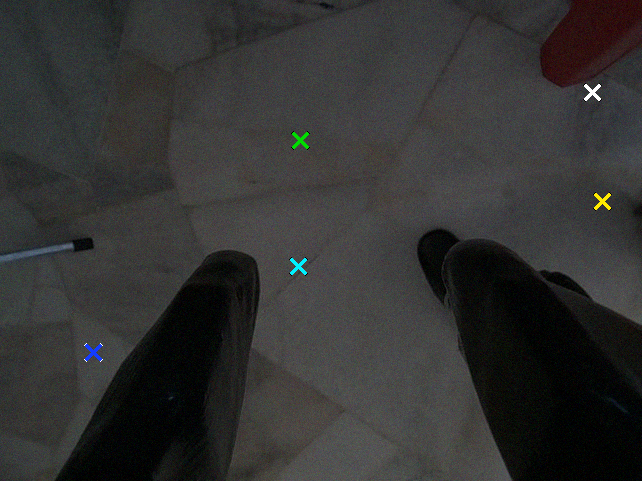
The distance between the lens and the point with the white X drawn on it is 58 centimeters.
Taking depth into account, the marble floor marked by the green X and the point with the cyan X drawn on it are 20 centimeters apart.
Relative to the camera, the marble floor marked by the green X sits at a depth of 65 centimeters.
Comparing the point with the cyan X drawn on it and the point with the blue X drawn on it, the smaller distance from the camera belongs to the point with the cyan X drawn on it.
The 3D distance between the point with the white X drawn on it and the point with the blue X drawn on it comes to 95 centimeters.
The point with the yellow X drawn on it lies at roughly 59 centimeters from the camera.
